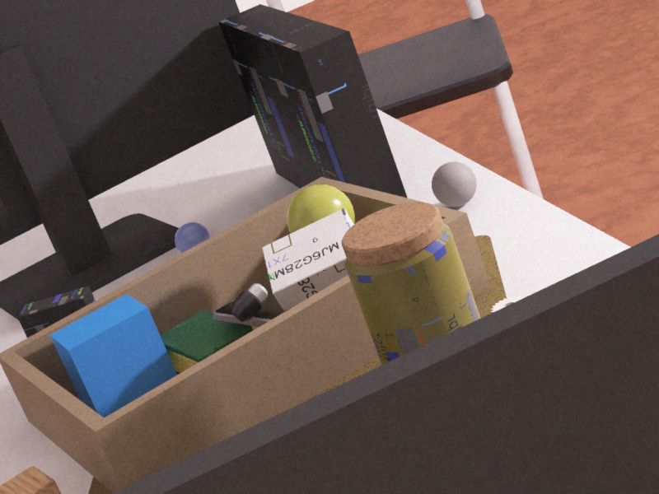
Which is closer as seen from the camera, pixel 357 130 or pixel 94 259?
pixel 357 130

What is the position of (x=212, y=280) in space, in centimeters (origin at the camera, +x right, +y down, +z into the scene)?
(-11.7, 3.3, 140.9)

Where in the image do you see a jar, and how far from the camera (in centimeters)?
(407, 277), 106.4 centimeters

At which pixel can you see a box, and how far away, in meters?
(307,259), 1.275 meters

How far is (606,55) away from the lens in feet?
12.598

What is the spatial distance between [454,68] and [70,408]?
61.13 inches

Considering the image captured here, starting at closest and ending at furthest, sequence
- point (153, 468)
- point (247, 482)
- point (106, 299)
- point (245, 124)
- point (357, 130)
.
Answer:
1. point (247, 482)
2. point (153, 468)
3. point (106, 299)
4. point (357, 130)
5. point (245, 124)

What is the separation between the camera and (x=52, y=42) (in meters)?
1.622

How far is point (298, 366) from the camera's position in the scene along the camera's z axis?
118.6 cm

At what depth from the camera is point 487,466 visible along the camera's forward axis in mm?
632

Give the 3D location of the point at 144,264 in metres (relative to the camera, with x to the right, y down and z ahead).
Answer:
(-0.215, 0.021, 1.638)

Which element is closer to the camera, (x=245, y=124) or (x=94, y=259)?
(x=94, y=259)

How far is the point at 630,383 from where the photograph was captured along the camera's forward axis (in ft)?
2.108

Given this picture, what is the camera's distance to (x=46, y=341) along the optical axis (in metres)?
1.332

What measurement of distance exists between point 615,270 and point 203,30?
1.151 m

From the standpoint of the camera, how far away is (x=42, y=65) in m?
1.621

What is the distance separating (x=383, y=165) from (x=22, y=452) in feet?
1.567

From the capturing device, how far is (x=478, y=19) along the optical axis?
2826 millimetres

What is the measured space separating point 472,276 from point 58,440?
1.312ft
